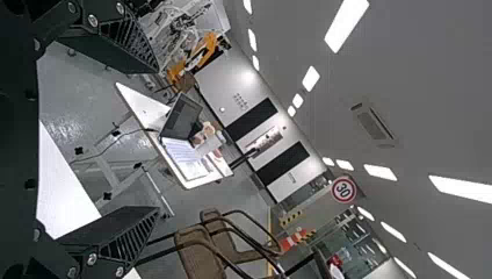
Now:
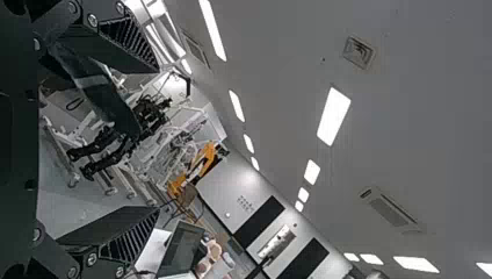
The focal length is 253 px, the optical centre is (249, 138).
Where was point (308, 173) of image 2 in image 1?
[306, 80]
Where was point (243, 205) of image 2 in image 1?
[238, 102]
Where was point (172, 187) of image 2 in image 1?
[170, 74]
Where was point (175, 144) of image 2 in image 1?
[176, 27]
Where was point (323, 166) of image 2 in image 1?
[323, 74]
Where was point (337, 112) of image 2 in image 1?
[352, 16]
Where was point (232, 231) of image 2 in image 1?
[225, 125]
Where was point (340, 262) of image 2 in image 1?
[317, 164]
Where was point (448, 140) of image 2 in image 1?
[451, 62]
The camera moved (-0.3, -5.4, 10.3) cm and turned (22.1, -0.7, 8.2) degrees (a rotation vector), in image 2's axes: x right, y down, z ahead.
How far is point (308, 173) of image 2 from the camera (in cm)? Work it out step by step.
Same point in image 1: (306, 80)
Lens distortion: small
Corrected for the turn = (306, 80) rotated by (-22.1, 0.7, -8.2) degrees = (306, 171)
Parallax in x = 306 - 308 = -2 px, too small to triangulate
Depth by eye: about 547.0 cm
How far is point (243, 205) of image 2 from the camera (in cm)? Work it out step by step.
Same point in image 1: (238, 102)
Lens distortion: small
Corrected for the turn = (238, 102) rotated by (-22.1, 0.7, -8.2) degrees = (243, 203)
Parallax in y = 203 - 205 = -2 px, too small to triangulate
Depth by eye: about 854.9 cm
